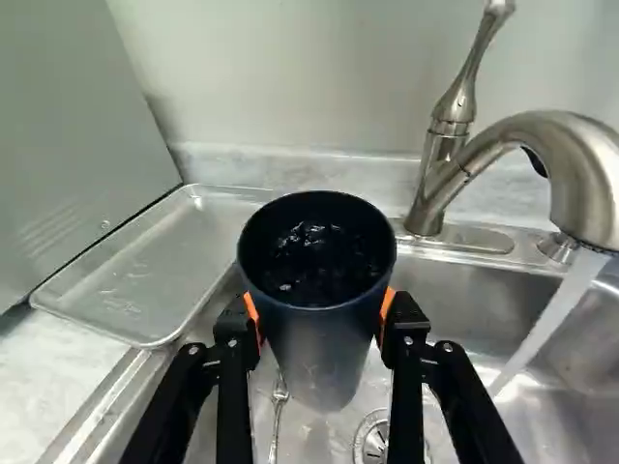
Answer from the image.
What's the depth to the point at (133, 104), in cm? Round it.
Around 37 centimetres.
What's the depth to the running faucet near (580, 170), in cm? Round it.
Around 12 centimetres.
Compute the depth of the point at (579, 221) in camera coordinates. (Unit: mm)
Around 113 millimetres.
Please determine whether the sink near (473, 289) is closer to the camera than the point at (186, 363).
No.
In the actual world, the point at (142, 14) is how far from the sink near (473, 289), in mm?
Around 692 millimetres.
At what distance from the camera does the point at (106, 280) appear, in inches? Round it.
Around 13 inches.
